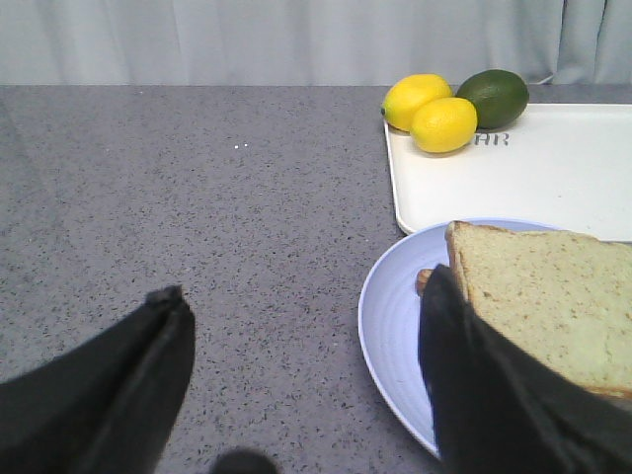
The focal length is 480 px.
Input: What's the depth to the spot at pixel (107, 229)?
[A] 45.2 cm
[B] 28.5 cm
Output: A
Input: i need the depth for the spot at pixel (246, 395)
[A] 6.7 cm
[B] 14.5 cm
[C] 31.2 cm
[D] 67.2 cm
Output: C
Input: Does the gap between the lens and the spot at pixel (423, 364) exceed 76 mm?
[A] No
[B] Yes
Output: B
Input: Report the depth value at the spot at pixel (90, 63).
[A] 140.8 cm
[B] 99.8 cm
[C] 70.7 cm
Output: C
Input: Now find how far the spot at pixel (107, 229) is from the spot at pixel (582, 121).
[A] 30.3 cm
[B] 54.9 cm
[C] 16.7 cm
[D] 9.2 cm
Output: B
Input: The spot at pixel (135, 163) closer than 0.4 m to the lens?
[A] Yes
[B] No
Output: B
